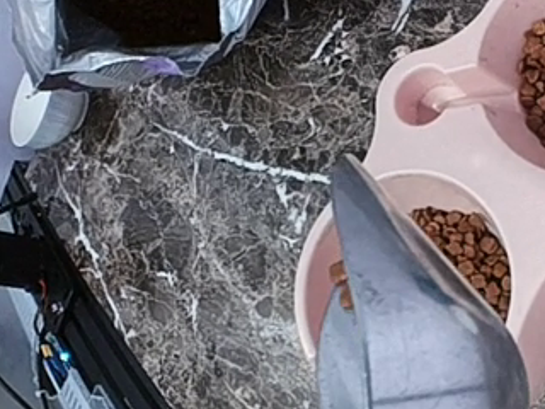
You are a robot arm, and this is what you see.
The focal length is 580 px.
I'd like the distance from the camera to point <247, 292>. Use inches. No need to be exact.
Depth: 17in.
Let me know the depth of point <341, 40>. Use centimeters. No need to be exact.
Roughly 42cm from the viewpoint.
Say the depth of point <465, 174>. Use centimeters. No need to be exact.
About 27cm from the camera.
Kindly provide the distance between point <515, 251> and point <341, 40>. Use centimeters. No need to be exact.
23cm
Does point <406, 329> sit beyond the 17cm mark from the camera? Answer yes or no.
no
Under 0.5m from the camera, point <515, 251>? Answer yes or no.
yes
